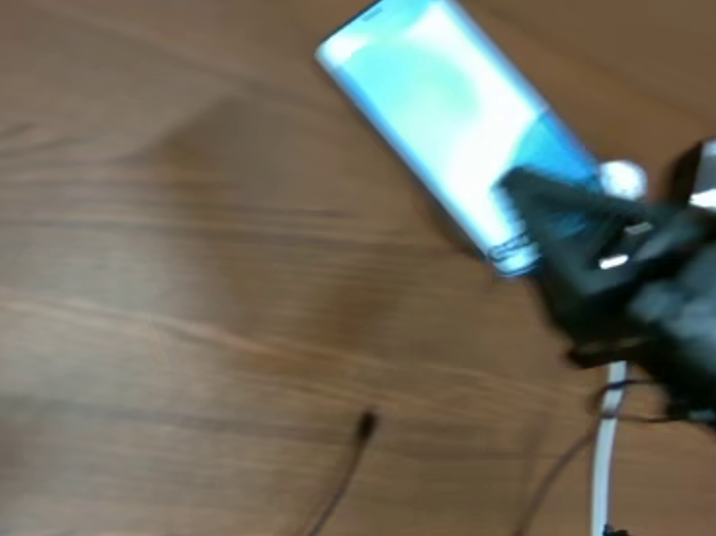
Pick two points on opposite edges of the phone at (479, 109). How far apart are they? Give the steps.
True size: about 7.4 cm
Edge pixels: (411, 168), (519, 76)
Size in the image = sqrt((519 - 411)^2 + (168 - 76)^2) = 142 px
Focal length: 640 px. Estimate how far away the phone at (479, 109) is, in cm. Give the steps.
Distance = focal length * true size / size in the image = 640 * 7.4 / 142 = 33.4 cm
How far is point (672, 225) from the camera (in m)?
0.295
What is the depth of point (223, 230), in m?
0.507
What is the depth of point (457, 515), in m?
0.600
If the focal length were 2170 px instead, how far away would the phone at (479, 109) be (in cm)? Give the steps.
Distance = focal length * true size / size in the image = 2170 * 7.4 / 142 = 113.1 cm
